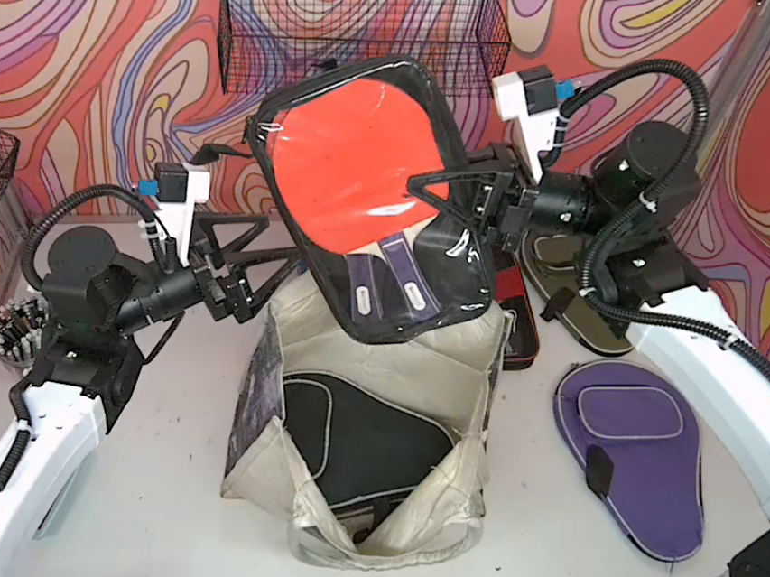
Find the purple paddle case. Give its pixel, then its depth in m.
(634, 440), 0.918 m
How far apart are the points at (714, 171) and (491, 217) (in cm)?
72.9
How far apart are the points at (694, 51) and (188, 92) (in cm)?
78.4
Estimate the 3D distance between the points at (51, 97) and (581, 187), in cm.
83.8
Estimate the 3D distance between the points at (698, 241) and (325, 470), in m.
0.783
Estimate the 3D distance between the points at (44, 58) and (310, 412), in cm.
66.7
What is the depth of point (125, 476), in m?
0.898
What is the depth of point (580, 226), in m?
0.589
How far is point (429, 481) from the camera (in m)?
0.704
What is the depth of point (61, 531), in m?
0.862
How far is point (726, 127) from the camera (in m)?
1.064
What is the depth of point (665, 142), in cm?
52.3
